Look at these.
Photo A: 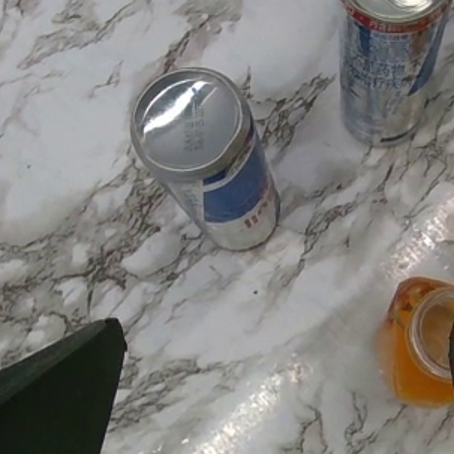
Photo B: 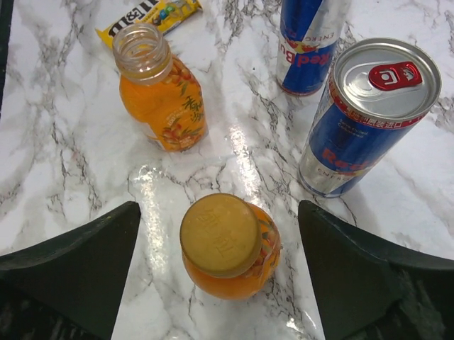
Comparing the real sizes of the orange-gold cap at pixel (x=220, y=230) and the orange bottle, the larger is the orange bottle.
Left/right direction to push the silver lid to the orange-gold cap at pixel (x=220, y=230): left.
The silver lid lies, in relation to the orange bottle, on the right side of it in the image.
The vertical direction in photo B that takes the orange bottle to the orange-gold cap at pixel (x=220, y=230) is down.
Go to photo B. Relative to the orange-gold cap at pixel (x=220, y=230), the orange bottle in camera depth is farther.
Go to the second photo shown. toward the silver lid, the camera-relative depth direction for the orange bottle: closer
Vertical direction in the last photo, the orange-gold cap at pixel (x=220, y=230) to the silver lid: up.
